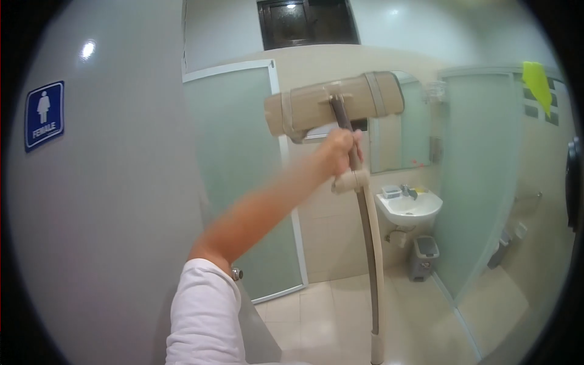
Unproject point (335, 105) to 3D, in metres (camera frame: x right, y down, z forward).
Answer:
(0.084, -0.162, 0.356)

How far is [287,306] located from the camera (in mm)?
1463

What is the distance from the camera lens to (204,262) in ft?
0.710

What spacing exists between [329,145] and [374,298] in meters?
0.309

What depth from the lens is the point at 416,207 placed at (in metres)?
1.191

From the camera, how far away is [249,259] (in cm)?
122.8

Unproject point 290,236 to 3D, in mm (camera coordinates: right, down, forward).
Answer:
(-30, 382, 1326)

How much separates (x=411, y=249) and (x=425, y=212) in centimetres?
51.7

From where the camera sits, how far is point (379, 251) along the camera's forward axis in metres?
0.302

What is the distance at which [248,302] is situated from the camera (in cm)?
71.6

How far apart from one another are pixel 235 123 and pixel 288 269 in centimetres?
117.7

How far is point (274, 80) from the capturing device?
981 mm

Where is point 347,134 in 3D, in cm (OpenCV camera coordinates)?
(8.7, -8.1, 29.3)

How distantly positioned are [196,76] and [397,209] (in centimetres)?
150.7

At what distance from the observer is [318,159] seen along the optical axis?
0.281 metres

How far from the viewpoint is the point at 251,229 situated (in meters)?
0.251

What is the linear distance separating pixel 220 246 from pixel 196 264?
45 mm

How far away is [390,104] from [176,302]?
52.5 cm
